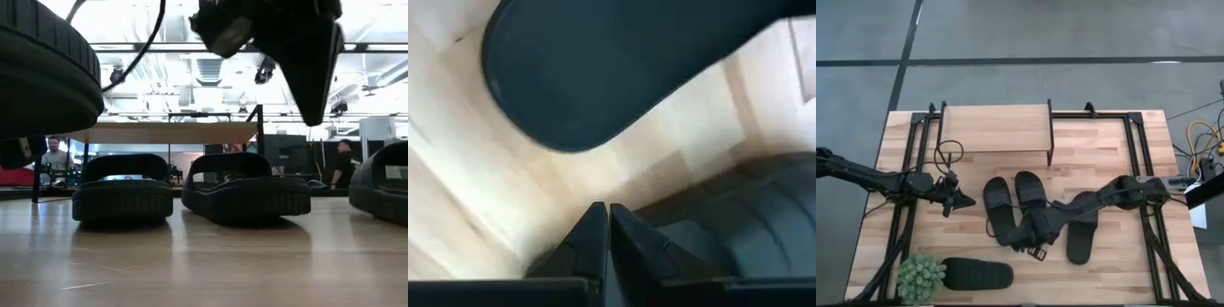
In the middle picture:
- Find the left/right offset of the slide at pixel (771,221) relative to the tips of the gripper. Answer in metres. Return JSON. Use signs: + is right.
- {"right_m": 0.093}
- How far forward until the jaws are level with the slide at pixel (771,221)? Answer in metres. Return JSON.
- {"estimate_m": 0.049}
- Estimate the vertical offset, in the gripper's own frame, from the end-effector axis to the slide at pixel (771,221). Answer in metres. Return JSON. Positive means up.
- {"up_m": -0.032}
